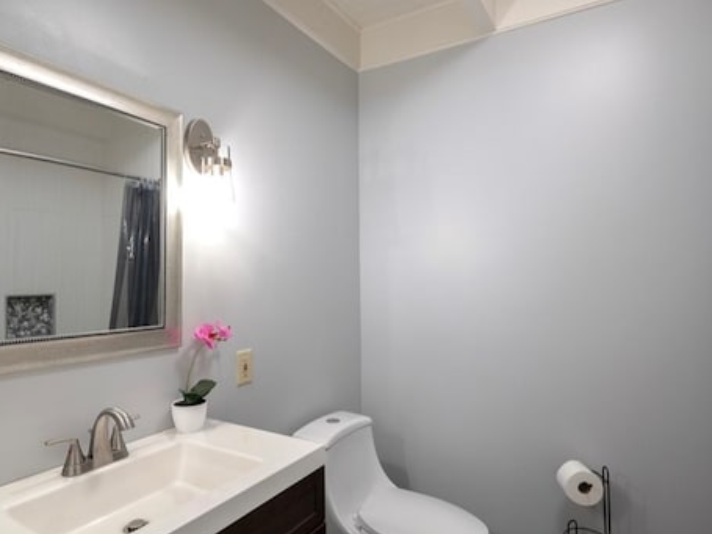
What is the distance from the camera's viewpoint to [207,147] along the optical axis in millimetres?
1262

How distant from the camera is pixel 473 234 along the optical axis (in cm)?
179

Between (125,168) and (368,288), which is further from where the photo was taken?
(368,288)

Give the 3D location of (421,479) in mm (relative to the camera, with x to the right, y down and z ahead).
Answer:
(276, 911, 1850)

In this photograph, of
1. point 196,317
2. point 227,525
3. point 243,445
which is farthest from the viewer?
point 196,317

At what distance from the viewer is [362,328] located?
2.01 metres

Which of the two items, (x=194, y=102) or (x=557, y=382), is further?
(x=557, y=382)

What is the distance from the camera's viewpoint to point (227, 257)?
136 centimetres

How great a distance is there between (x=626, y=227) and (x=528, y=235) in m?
0.31

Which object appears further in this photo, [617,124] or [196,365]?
[617,124]

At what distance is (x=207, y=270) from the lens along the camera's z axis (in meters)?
1.29

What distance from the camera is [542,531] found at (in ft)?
5.30

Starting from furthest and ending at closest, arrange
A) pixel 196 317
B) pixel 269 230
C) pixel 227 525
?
1. pixel 269 230
2. pixel 196 317
3. pixel 227 525

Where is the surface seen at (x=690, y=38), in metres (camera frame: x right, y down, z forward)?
(1.08, -0.74, 1.48)

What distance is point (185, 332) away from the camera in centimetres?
121

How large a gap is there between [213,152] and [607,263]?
4.48ft

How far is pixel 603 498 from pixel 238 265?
1.48m

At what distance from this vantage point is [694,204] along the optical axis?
146 cm

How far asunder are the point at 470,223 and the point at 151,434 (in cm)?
136

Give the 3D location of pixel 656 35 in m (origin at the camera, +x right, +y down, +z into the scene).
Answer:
(1.00, -0.77, 1.53)

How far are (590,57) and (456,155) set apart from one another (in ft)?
1.83

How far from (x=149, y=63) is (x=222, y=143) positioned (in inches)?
11.3

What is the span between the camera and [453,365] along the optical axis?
1799 mm
